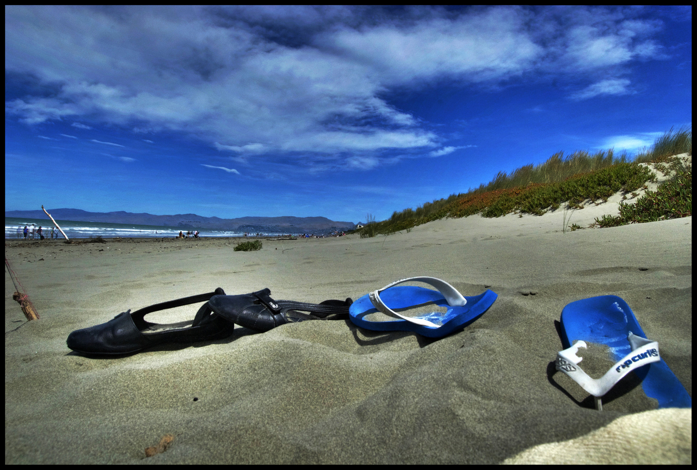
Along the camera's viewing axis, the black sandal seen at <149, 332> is 54.1 cm out.
